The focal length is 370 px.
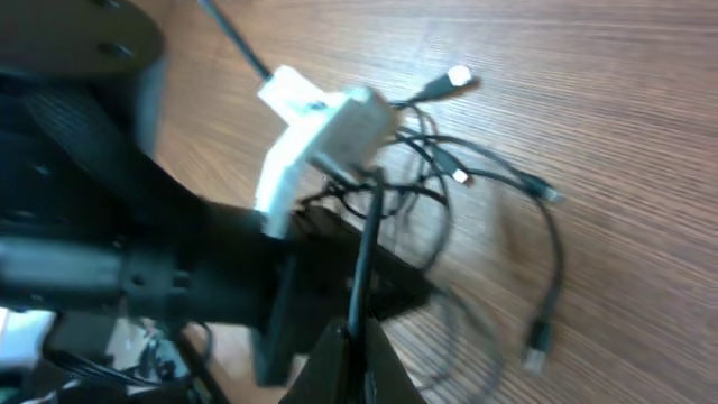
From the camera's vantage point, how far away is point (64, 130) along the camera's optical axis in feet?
0.315

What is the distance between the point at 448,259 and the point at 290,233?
0.547ft

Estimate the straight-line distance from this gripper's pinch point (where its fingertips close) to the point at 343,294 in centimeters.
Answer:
6.0

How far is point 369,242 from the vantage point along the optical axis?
10.8cm

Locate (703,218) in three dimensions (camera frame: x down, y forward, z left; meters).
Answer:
(0.009, 0.196, -0.189)

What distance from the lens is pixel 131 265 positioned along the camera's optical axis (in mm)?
137

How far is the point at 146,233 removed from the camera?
139 mm

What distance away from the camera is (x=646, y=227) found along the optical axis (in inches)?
8.26

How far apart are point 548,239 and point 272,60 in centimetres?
39.0

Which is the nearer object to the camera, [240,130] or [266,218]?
[266,218]

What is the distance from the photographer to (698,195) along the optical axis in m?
0.199

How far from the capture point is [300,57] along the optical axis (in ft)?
1.426

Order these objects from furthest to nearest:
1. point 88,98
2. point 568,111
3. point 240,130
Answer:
point 240,130 > point 568,111 > point 88,98

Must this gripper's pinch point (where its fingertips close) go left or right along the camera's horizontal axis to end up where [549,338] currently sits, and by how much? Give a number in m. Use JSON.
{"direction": "right", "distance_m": 0.124}

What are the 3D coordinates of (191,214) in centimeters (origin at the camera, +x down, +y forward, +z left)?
(0.6, 14.8, 6.7)

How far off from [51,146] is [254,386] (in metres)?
0.366

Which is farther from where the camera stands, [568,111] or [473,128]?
[473,128]

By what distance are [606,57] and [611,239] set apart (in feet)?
0.391

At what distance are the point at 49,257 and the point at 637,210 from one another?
289 mm

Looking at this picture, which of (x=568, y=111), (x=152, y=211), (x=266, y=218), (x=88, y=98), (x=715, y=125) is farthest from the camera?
(x=568, y=111)

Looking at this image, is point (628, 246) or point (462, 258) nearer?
point (628, 246)

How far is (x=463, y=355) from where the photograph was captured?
263 mm

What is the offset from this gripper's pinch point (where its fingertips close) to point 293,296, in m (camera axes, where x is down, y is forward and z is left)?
(0.002, 0.047, 0.024)

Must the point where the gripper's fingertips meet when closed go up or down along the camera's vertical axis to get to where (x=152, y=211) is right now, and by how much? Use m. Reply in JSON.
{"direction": "up", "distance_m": 0.031}

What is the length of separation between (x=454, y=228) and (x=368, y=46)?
20.8cm

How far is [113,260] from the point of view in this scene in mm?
135

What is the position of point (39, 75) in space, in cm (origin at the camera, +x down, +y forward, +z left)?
(-3.0, 8.5, 7.4)
